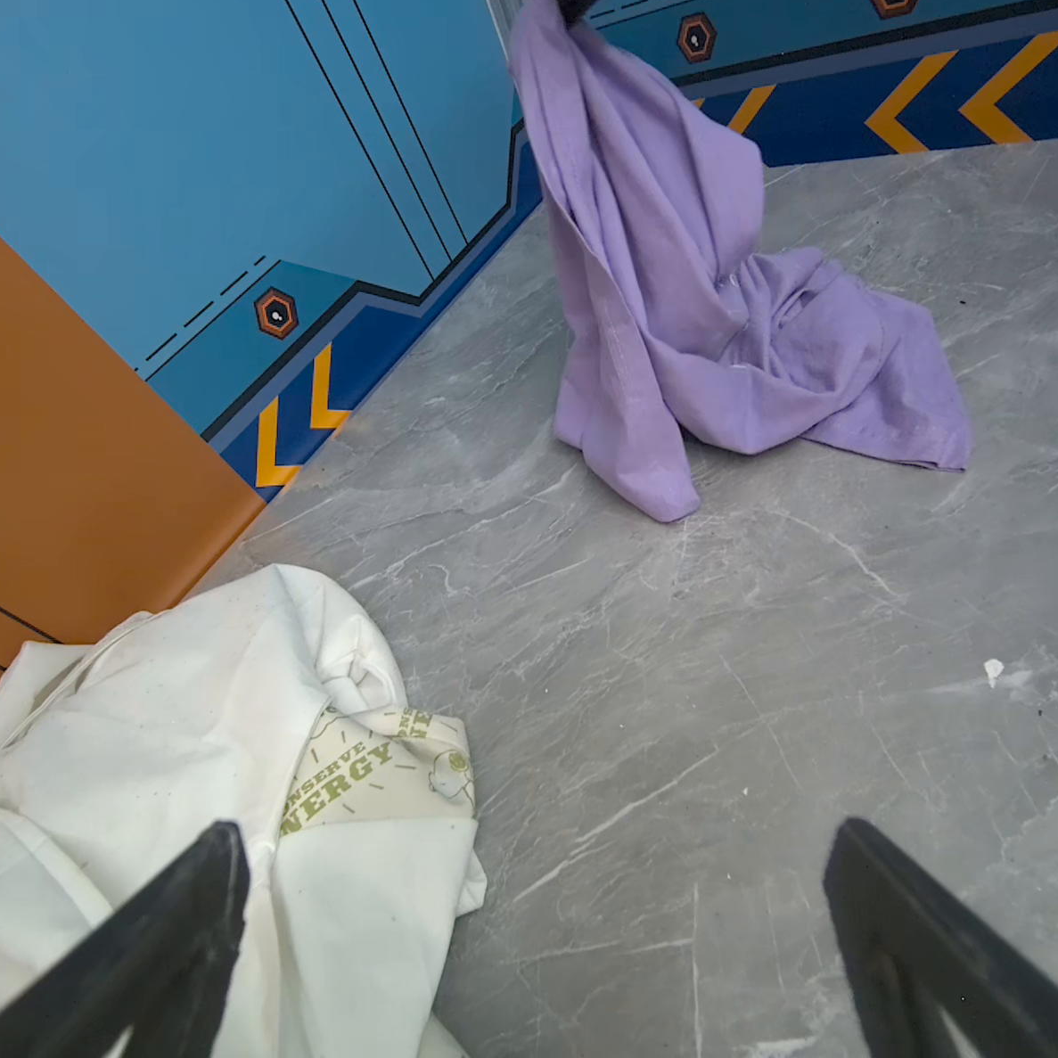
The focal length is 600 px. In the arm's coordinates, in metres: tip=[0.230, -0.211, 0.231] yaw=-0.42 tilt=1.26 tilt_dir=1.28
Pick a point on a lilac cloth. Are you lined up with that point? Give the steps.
Lilac cloth: at (725, 342)
Going straight down, the gripper lands at: (733, 1024)
Error right in the picture: about 0.080 m
Error up in the picture: about 0.326 m
Picture right, in the arm's axes = (cos(yaw), sin(yaw)) = (cos(-0.42), sin(-0.42)) = (0.913, -0.408)
Picture up, in the arm's axes = (-sin(yaw), cos(yaw)) = (0.408, 0.913)
Move = error right * picture right + error up * picture up = 0.080 * (0.913, -0.408) + 0.326 * (0.408, 0.913) = (0.206, 0.265) m
Goal = tip + move = (0.230, -0.211) + (0.206, 0.265) = (0.436, 0.054) m
Distance to move = sqrt(0.206^2 + 0.265^2) = 0.336 m
Lined up (within 0.02 m)? 0.336 >= 0.02, so no
